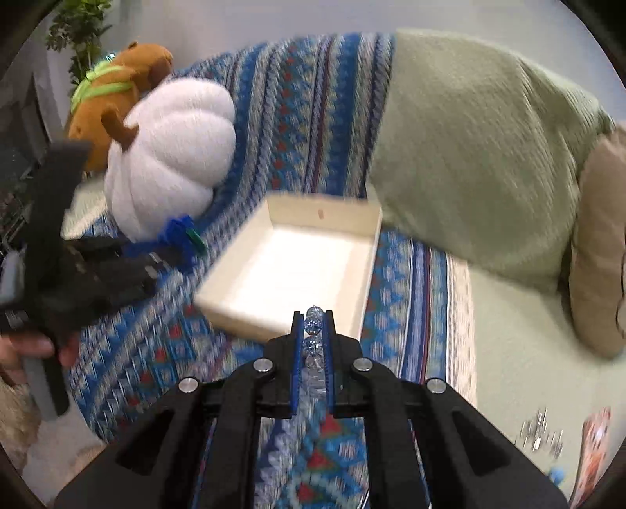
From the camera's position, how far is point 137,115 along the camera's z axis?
0.298 m

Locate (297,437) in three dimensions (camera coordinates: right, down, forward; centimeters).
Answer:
(-1.1, 15.8, 17.2)

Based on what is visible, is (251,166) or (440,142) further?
(251,166)

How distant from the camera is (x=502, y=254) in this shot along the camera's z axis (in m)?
0.252

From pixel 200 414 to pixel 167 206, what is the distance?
13.86 inches

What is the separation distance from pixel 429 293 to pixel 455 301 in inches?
1.43

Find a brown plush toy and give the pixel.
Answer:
(121,74)

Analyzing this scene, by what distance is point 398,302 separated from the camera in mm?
266

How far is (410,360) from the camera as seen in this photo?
21.5 centimetres

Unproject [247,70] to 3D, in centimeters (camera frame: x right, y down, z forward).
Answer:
(-12.5, -38.1, 36.2)

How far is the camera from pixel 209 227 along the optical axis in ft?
1.304

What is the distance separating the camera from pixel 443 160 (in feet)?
0.814

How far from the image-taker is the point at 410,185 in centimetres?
29.7

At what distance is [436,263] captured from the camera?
0.299m

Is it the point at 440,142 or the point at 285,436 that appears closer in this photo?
the point at 285,436

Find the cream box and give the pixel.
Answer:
(372, 251)

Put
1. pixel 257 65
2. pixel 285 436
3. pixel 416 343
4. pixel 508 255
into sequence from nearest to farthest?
pixel 285 436 < pixel 416 343 < pixel 508 255 < pixel 257 65

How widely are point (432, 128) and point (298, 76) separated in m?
0.263

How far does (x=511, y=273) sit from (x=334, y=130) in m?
0.361
